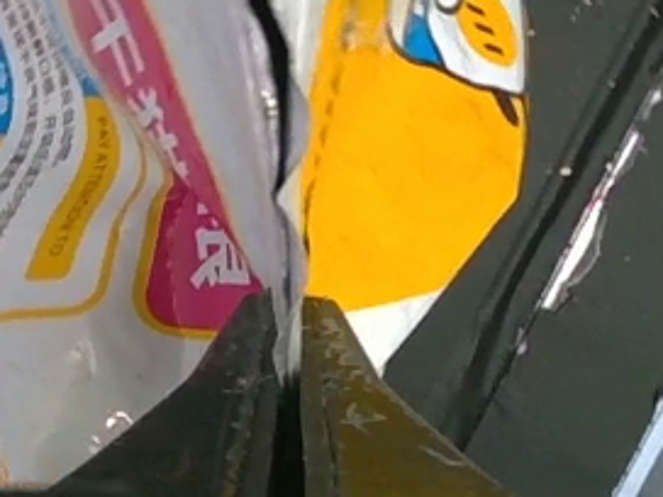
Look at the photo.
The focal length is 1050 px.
[request] Please compare the point at (537, 147) and the point at (125, 478) and say which is nearer to the camera.
[reply] point at (125, 478)
[request] Let me know the depth of the point at (244, 486). I need it in inches. Leave out the unit.
[reply] 3.3
[request] Of the point at (271, 434) and the point at (476, 459), is the latter farther from the camera?
[reply] Yes.
[request] In the actual world, the point at (554, 366) is how far from the point at (537, 147) (inches)? Leave out the unit.
[reply] 3.3
[request] Depth-wise, the point at (554, 366) or the point at (244, 400): which comes first?
[reply] point at (244, 400)
[request] How long would a straight line from the point at (244, 486) to the point at (271, 434) be (inches)? Leave out the unit.
[reply] 0.5
[request] how far between the point at (476, 459) and the point at (125, 478)
I need it in inches. Leave out the unit.
[reply] 13.0
